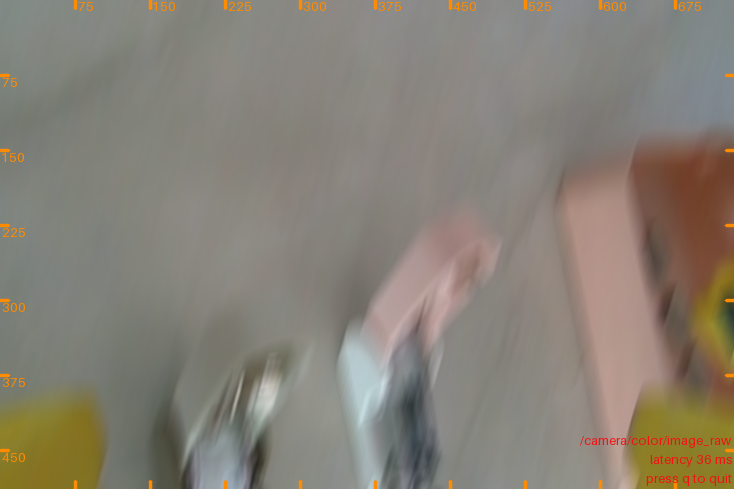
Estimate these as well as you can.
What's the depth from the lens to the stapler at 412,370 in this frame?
7.8 in
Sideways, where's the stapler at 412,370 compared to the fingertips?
right by 0.7 in
